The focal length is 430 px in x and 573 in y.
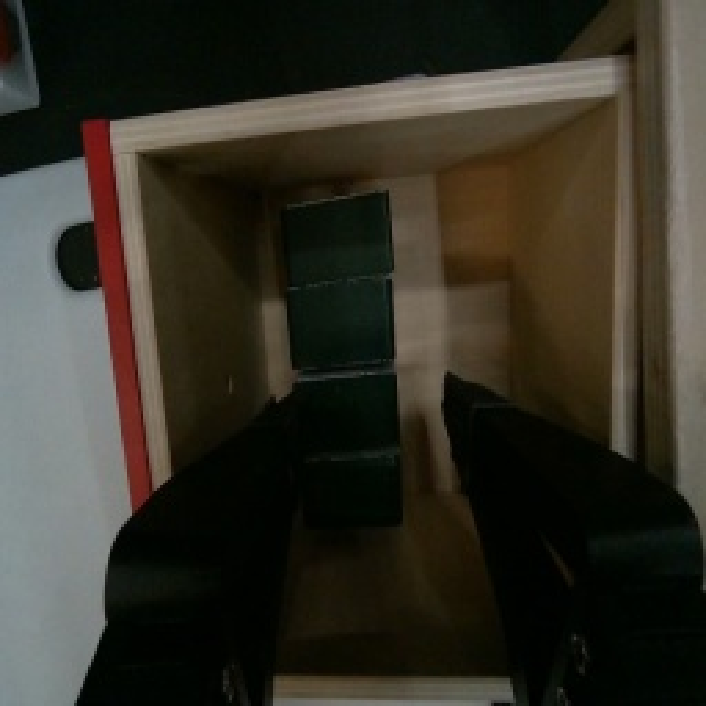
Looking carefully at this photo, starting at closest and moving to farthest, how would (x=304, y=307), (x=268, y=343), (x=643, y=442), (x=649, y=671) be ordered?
(x=649, y=671)
(x=643, y=442)
(x=304, y=307)
(x=268, y=343)

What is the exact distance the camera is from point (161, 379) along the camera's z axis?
107 millimetres

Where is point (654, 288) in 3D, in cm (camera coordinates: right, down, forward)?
(6.2, -1.0, 8.9)

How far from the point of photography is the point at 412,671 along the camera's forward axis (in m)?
0.112

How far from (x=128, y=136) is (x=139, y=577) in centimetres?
7.3

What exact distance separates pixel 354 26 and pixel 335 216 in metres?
0.091

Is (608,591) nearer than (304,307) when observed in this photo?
Yes

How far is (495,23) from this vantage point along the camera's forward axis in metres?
0.180

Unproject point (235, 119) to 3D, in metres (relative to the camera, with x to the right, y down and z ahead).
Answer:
(-0.027, -0.040, 0.098)

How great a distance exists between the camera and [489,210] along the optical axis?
0.177 metres

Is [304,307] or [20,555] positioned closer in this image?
[304,307]

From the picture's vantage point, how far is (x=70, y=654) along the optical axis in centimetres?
21.7

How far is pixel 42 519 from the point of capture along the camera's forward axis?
21.1 cm

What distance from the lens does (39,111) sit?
0.192m

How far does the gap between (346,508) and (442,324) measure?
7.7 centimetres

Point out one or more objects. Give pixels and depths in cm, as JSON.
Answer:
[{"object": "drawer", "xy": [166, 166], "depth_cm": 11.3}, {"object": "dark sushi roll", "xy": [346, 304], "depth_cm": 13.3}]

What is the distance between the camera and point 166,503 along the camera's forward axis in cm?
8.1

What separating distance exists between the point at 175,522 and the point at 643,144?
0.348 feet
